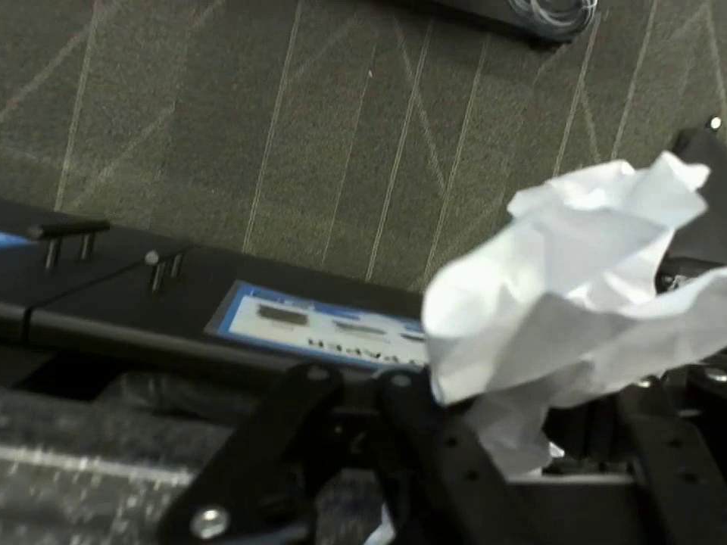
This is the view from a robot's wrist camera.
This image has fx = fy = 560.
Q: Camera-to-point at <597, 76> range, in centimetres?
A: 104.0
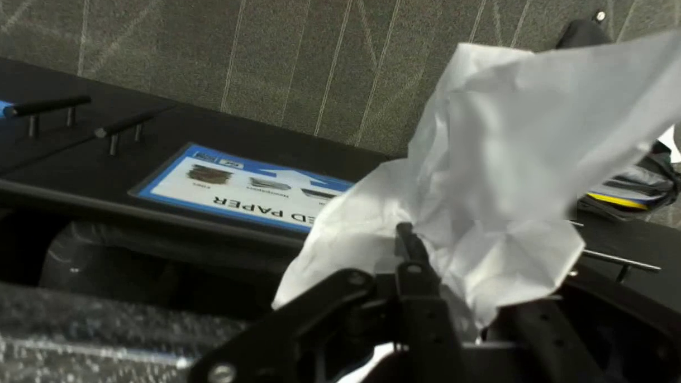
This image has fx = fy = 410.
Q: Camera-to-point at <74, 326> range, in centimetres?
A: 17.8
